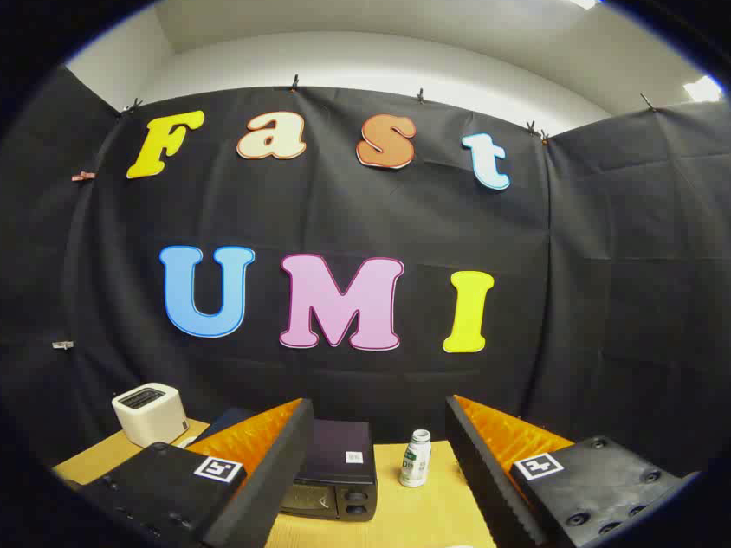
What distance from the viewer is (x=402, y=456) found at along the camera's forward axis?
621 millimetres

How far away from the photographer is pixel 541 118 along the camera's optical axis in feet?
3.28

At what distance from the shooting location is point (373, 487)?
31.5cm

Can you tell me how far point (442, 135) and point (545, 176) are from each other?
478mm

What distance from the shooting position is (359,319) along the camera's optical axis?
2.683 feet

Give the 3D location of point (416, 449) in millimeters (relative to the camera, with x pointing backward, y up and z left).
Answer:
(-459, -404, -96)

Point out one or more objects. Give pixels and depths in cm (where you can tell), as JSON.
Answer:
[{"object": "small white bottle", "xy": [415, 459], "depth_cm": 45.3}, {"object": "wooden table", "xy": [350, 544]}, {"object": "white boxy appliance", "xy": [149, 414]}]

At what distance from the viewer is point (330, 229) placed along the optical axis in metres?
0.83

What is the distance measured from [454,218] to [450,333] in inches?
16.76

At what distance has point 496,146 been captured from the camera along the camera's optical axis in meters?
0.93

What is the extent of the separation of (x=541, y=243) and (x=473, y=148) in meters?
0.48

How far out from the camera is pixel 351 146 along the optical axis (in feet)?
2.79

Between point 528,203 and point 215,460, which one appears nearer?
point 215,460

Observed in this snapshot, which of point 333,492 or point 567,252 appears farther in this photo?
point 567,252

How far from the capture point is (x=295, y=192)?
0.82 meters

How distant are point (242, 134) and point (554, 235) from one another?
1218 mm

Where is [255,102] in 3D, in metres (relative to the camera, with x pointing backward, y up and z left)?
(-0.825, 0.745, 0.429)

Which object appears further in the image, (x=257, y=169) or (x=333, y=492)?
(x=257, y=169)
